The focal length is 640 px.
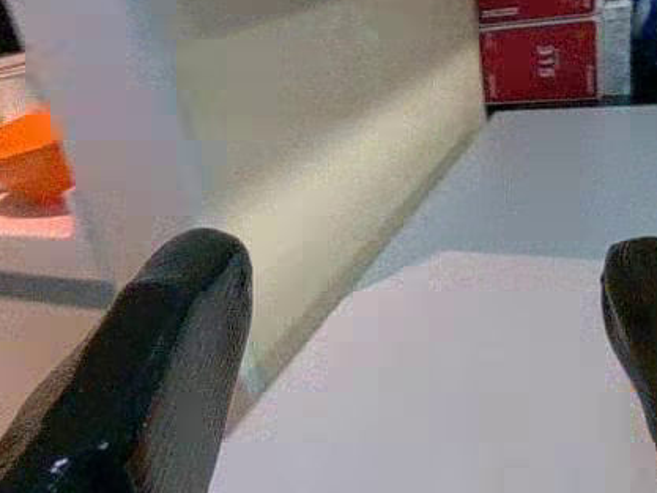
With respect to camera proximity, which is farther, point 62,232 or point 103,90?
point 62,232

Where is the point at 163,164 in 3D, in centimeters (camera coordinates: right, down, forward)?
(-9.1, -4.6, 36.0)

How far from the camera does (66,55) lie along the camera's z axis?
35.4 centimetres

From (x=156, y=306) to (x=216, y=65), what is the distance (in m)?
0.326

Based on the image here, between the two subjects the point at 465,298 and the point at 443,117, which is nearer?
the point at 465,298

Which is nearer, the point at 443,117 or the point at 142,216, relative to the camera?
the point at 142,216

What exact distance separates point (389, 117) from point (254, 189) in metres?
0.220

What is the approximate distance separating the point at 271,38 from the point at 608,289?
1.198ft

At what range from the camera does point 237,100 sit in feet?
1.294

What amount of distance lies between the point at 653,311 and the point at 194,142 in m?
0.312

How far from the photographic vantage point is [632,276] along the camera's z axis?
90mm

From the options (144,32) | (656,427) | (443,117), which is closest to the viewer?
(656,427)

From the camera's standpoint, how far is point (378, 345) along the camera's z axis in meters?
0.395

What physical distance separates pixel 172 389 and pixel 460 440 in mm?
267

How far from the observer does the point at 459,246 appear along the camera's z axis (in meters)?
0.485

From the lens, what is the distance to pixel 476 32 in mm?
808

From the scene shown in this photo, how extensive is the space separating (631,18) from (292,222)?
0.555 meters

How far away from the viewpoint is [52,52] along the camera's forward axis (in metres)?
0.359

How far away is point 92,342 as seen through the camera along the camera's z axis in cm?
7.1

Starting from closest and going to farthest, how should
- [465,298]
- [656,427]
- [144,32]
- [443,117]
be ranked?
[656,427] < [144,32] < [465,298] < [443,117]

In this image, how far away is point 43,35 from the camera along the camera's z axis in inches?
14.05

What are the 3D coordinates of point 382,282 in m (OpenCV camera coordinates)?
(0.039, 0.025, 0.460)

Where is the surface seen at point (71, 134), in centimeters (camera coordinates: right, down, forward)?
(-15.0, -6.6, 38.2)
